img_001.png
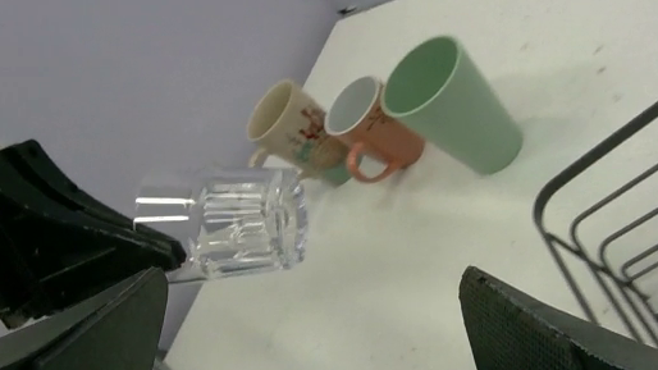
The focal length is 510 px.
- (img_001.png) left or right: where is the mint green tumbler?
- right
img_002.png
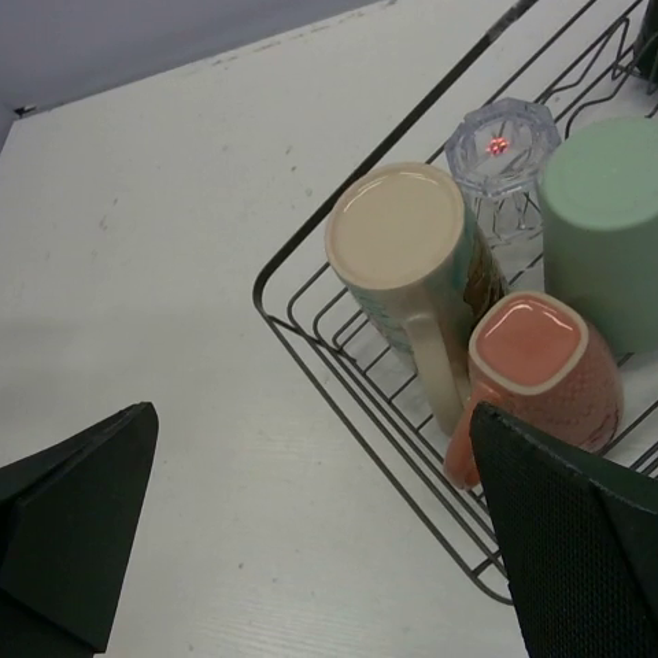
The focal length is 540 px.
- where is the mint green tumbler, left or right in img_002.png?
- right
